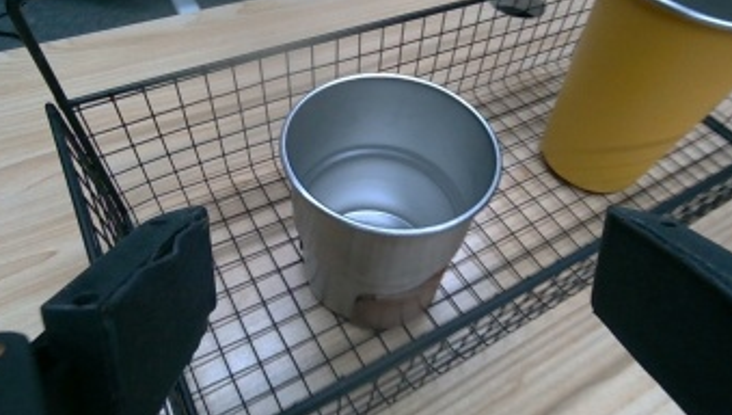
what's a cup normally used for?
Holding drinks
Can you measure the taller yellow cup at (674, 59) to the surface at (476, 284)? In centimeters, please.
around 12.8 centimetres
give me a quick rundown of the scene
A black wire mesh basket sits on a light wood-grain surface, with an empty silver metal cup and a yellow cup in it. Two dark gripper fingers show at the left and right edges of the view.
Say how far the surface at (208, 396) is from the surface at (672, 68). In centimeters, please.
around 23.4 centimetres
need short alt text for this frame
Metal and yellow cups in a wire basket
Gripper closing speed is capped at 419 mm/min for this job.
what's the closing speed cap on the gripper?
The gripper closing speed is capped at 419 mm/min.
